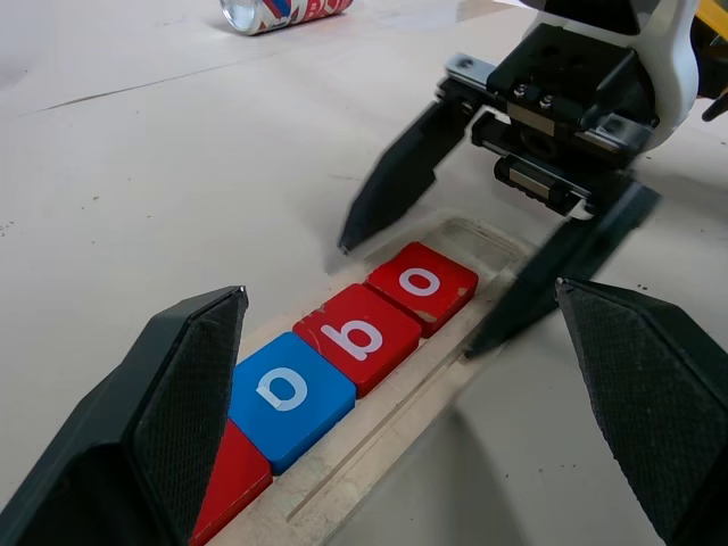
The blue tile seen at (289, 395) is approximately 3 centimeters in width.
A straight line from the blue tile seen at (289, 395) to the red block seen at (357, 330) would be 3 centimeters long.
